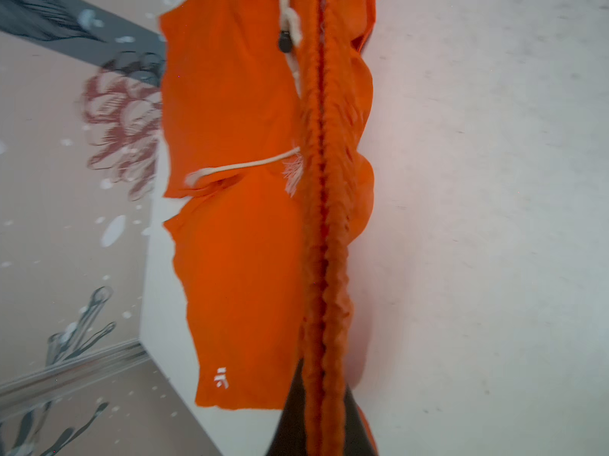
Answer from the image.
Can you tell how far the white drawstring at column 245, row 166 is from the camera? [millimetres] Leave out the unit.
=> 311
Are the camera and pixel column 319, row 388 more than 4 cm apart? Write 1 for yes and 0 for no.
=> 1
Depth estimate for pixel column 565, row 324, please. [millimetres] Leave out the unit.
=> 162
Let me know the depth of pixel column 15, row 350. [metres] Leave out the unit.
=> 0.484
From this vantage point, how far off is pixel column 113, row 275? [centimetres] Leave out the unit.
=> 56.3
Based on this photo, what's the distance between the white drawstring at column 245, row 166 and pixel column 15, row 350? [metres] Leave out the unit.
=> 0.545
